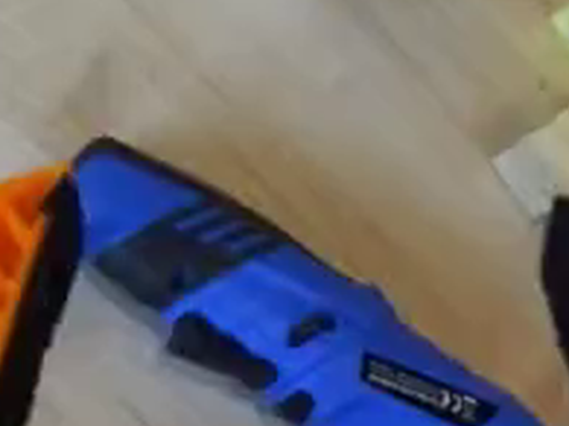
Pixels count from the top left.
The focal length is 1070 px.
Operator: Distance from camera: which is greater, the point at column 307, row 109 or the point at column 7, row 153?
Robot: The point at column 307, row 109
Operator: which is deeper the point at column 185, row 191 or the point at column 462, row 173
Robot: The point at column 462, row 173
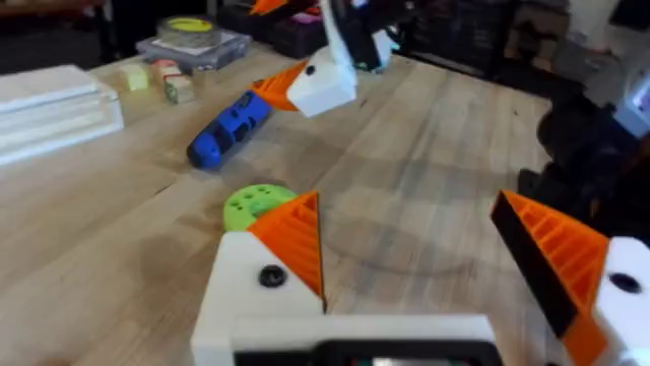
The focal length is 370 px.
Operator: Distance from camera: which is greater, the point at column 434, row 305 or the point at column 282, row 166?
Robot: The point at column 282, row 166
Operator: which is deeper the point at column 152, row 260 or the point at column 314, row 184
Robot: The point at column 314, row 184
